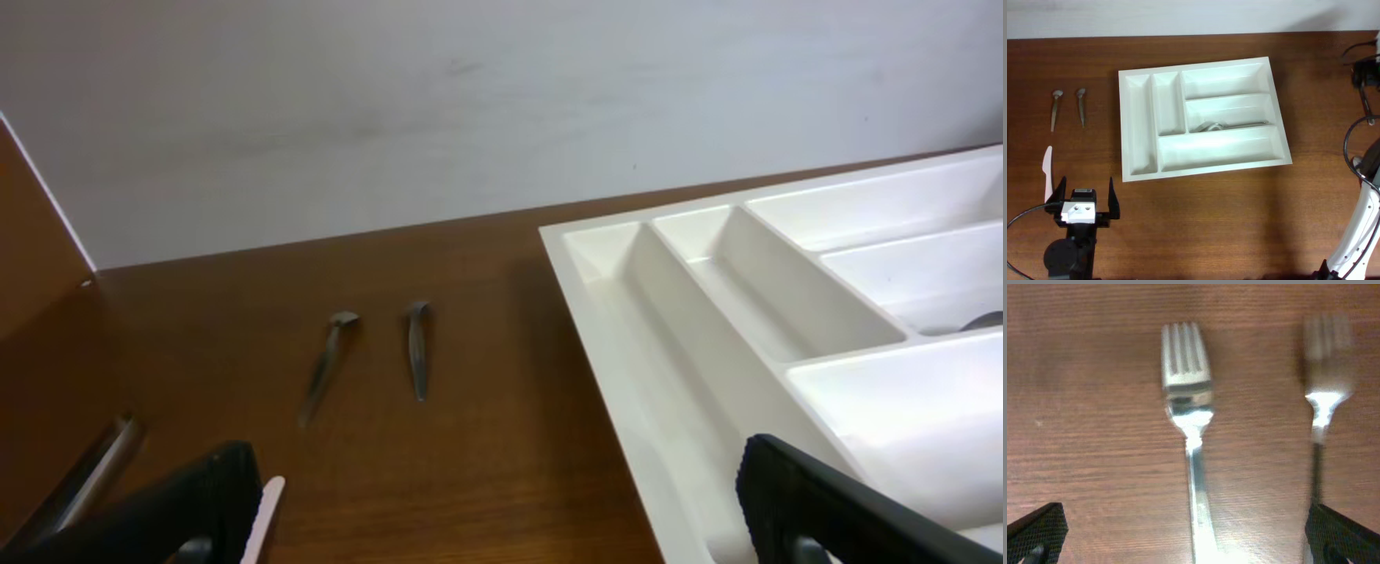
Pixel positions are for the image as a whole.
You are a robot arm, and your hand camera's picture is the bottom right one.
[request] Where is the shiny silver metal fork seen at 1187,385 left-right relative to the gripper fingers, and how far?
[reply] The lateral shift required before the jaws line up with the shiny silver metal fork seen at 1187,385 is 0.2 cm right.
[request] tcp to the shiny silver metal fork seen at 1187,385 along the approach axis, how far
[reply] The forward distance from the fingertips along the tool axis to the shiny silver metal fork seen at 1187,385 is 6.9 cm.
